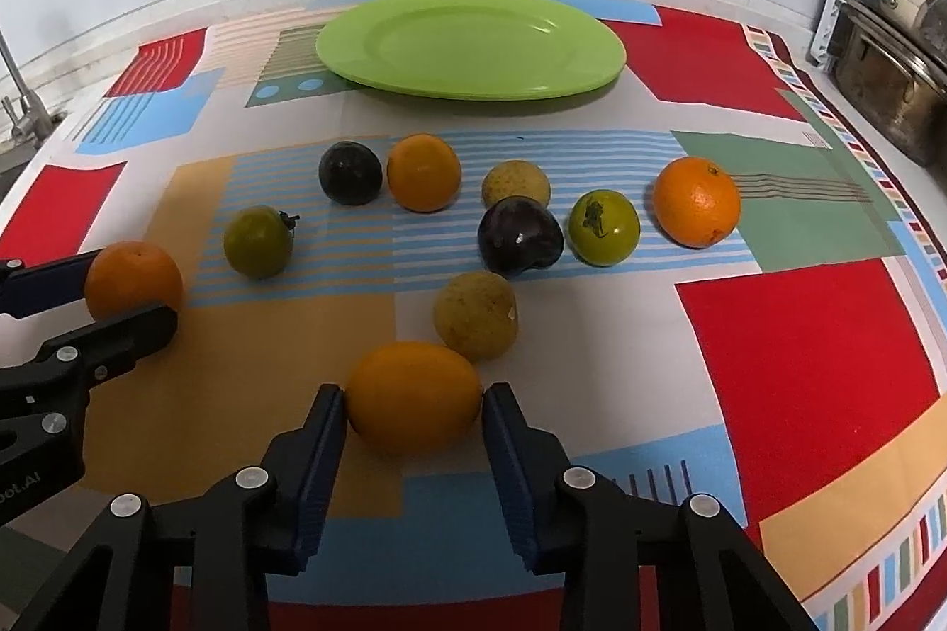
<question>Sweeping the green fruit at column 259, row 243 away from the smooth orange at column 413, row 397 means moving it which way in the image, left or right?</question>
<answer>left</answer>
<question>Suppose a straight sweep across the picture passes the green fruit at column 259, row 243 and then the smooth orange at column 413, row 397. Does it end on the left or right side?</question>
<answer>right</answer>
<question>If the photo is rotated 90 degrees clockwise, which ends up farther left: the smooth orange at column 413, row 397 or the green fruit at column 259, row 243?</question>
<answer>the smooth orange</answer>
